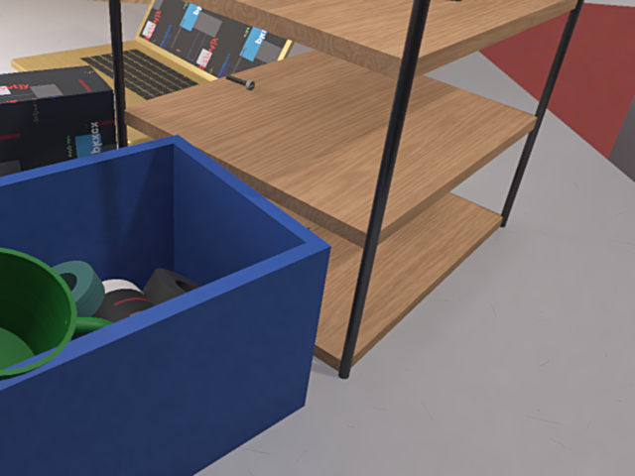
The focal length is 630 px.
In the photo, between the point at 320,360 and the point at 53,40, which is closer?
the point at 320,360

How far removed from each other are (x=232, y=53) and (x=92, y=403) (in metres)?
0.813

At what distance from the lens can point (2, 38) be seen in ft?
3.823

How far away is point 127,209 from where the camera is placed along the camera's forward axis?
550 mm

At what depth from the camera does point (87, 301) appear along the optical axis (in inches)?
18.24

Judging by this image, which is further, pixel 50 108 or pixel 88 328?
pixel 50 108

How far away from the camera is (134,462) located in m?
0.419

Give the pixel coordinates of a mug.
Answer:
(35, 312)

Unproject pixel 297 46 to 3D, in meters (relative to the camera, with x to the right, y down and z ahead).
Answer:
(-0.043, -0.404, 1.335)

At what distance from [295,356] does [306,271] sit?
3.34 inches

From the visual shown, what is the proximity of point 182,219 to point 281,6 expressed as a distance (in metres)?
0.210

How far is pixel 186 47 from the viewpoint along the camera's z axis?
1130mm

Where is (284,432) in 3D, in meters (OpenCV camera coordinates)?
(-0.027, 0.160, 0.520)

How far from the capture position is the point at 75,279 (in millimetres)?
486

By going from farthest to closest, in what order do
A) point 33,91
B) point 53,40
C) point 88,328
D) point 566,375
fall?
point 53,40 > point 566,375 > point 33,91 > point 88,328

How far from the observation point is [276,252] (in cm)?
48.2

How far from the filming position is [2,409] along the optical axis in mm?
320

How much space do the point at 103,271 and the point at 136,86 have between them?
1.798 ft
